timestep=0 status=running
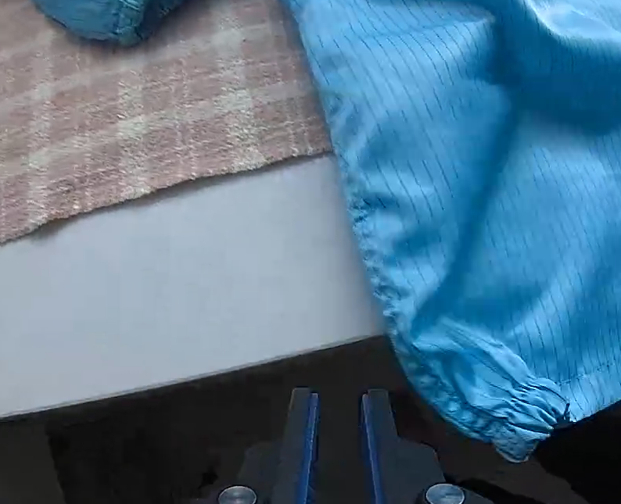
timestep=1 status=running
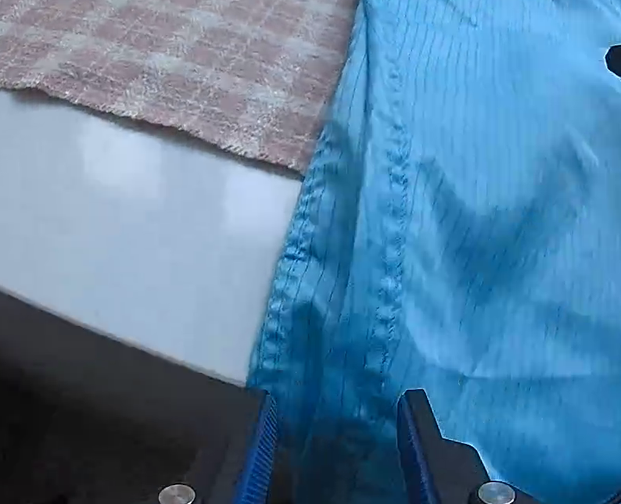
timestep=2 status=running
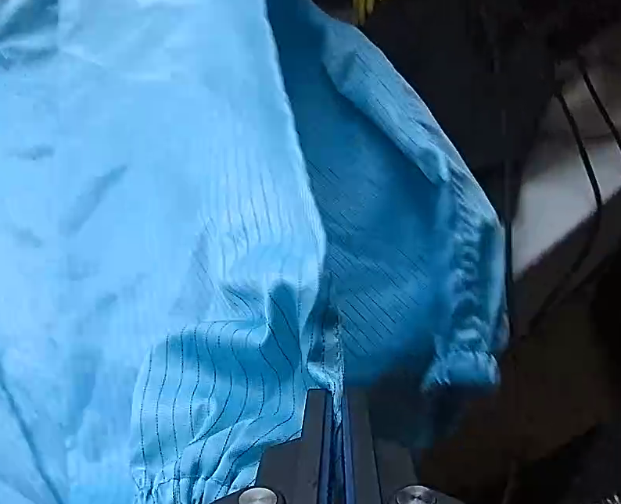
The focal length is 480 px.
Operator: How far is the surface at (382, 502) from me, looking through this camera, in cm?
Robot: 7.4
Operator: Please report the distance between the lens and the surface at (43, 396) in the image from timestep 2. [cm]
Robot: 21.6
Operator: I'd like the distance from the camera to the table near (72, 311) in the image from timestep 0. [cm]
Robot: 18.6
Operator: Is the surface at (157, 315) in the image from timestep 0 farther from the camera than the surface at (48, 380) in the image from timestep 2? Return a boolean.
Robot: false
